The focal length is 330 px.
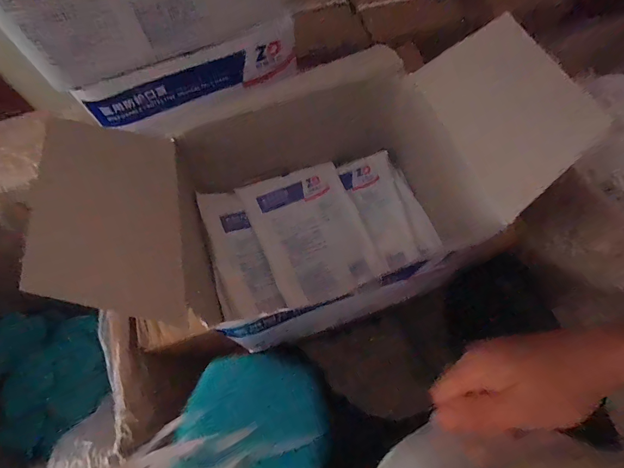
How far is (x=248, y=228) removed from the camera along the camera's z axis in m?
0.399

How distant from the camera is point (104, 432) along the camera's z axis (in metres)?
0.371

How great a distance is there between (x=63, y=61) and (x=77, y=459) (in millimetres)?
410

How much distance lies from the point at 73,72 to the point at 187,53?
0.372 ft

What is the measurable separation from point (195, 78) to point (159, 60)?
0.151 ft

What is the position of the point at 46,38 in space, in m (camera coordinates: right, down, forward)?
(-0.240, -0.177, 0.303)

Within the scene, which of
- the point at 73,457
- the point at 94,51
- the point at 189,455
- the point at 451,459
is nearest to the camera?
the point at 189,455

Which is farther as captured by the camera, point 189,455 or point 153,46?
point 153,46

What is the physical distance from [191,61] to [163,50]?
0.032 m

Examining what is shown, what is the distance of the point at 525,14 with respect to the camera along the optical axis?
0.559 metres

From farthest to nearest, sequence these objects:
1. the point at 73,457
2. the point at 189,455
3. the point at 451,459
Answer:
the point at 73,457
the point at 451,459
the point at 189,455

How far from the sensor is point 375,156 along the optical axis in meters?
0.446

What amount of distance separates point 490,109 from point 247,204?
0.288m

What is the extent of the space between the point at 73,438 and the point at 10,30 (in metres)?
0.414

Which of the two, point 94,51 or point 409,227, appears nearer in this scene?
point 94,51

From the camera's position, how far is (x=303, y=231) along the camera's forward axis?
1.347ft

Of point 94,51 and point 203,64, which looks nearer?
point 94,51

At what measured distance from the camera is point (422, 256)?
1.359 feet

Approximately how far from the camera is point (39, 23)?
29.3 cm

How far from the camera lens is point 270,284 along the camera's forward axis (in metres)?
0.378

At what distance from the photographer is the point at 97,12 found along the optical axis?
306mm

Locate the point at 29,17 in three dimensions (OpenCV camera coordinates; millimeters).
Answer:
(-241, -185, 285)

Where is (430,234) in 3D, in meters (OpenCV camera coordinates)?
(0.148, 0.000, 0.418)
